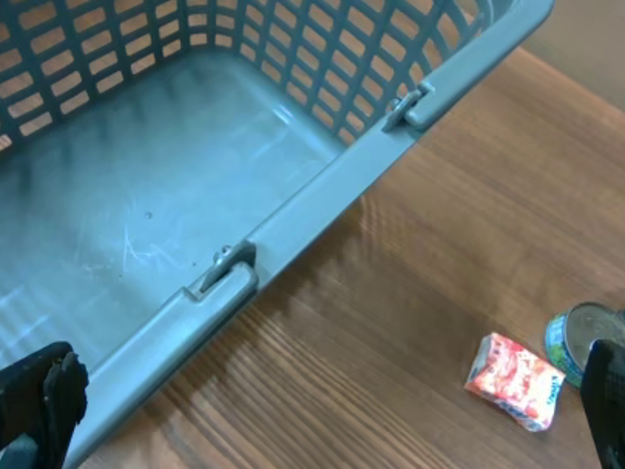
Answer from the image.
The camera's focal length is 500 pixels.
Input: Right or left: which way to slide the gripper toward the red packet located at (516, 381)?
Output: Right.
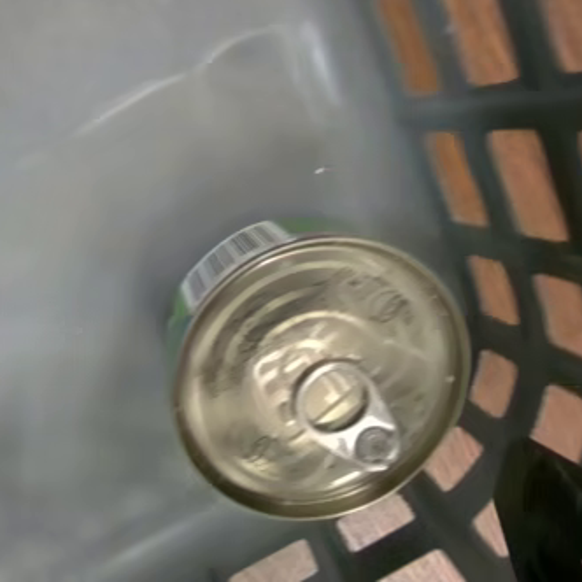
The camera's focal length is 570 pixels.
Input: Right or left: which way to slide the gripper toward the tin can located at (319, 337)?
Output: Right.
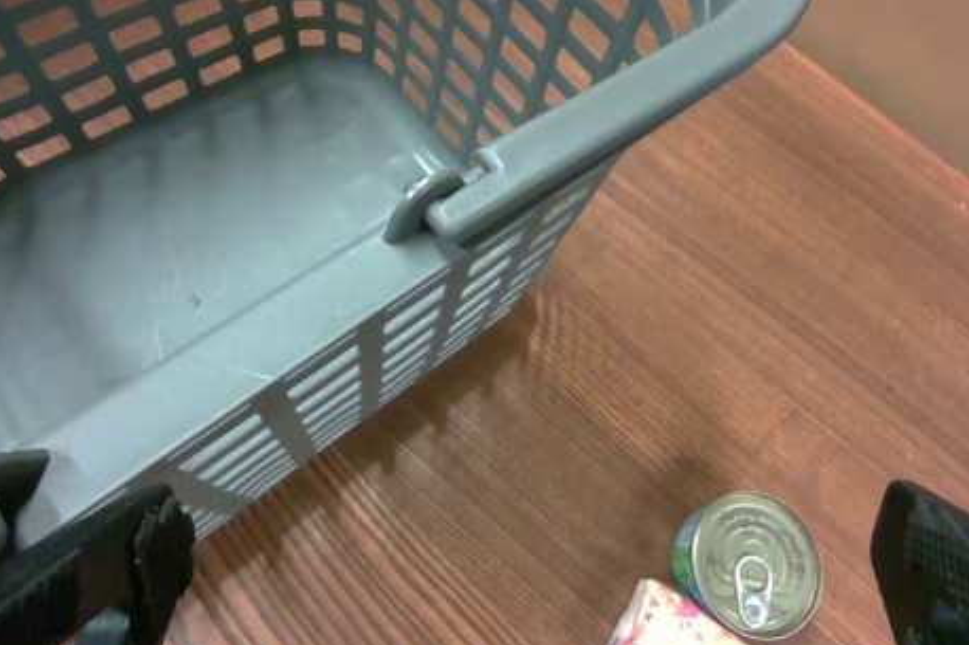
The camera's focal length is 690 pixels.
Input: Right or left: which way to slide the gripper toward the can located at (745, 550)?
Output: Right.
